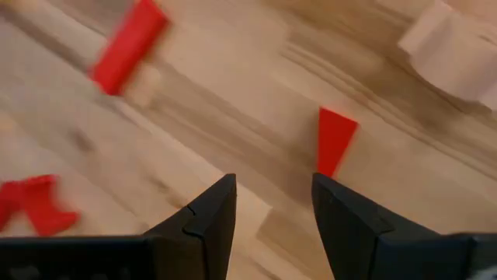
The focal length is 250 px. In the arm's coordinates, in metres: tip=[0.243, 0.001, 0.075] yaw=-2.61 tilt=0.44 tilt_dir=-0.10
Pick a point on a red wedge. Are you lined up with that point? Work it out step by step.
Red wedge: at (334, 140)
Spot straight below the gripper: (309, 154)
Error right in the image: about 0.018 m
Error up in the image: about 0.011 m
Image right, in the arm's axes = (cos(yaw), sin(yaw)) = (cos(-2.61), sin(-2.61)) = (-0.862, -0.507)
Image up, in the arm's axes = (-sin(yaw), cos(yaw)) = (0.507, -0.862)
Move = error right * image right + error up * image up = 0.018 * (-0.862, -0.507) + 0.011 * (0.507, -0.862) = (-0.010, -0.019) m
Target = tip + move = (0.243, 0.001) + (-0.010, -0.019) = (0.233, -0.018) m
Distance to move = sqrt((-0.010)^2 + (-0.019)^2) = 0.021 m
Lined up (within 0.02 m)? 0.021 >= 0.02, so no
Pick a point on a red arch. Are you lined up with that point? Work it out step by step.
Red arch: at (35, 206)
Spot straight below the gripper: (309, 154)
Error right in the image: about -0.282 m
Error up in the image: about -0.069 m
Image right, in the arm's axes = (cos(yaw), sin(yaw)) = (cos(-2.61), sin(-2.61)) = (-0.862, -0.507)
Image up, in the arm's axes = (-sin(yaw), cos(yaw)) = (0.507, -0.862)
Move = error right * image right + error up * image up = -0.282 * (-0.862, -0.507) + (-0.069) * (0.507, -0.862) = (0.208, 0.202) m
Target = tip + move = (0.243, 0.001) + (0.208, 0.202) = (0.451, 0.203) m
Distance to move = sqrt(0.208^2 + 0.202^2) = 0.290 m
Lined up (within 0.02 m)? 0.290 >= 0.02, so no
